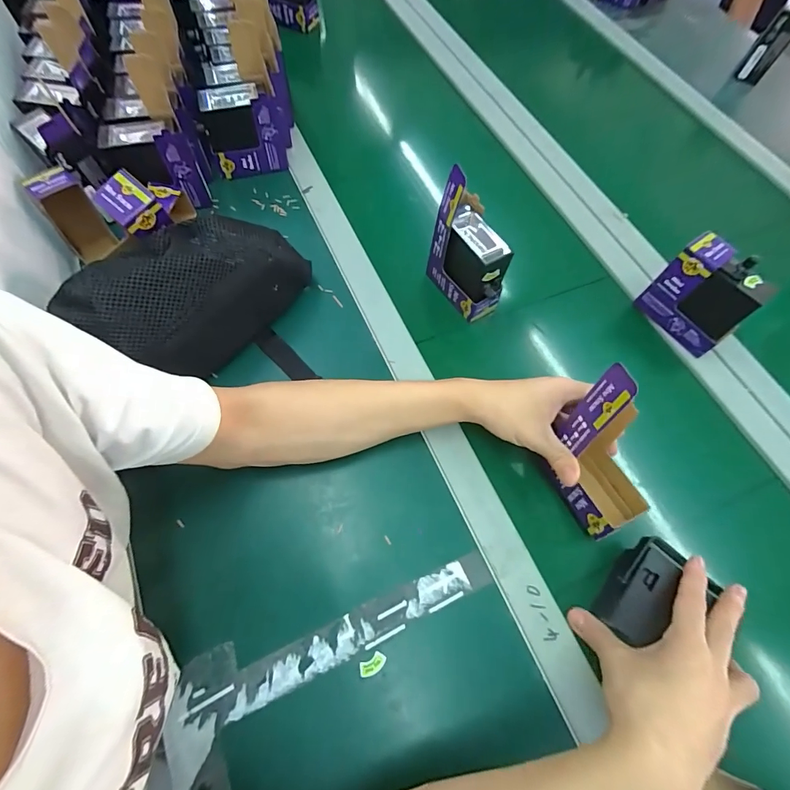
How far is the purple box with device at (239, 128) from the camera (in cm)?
55.2
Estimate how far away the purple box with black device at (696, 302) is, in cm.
46.7
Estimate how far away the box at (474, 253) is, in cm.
45.2
